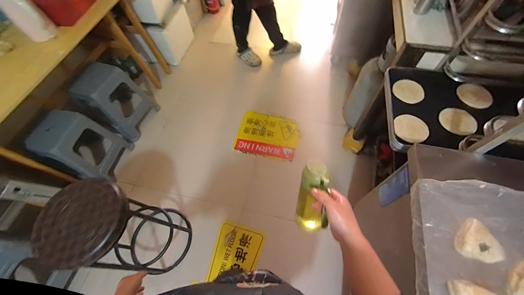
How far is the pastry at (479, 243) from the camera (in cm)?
50.4
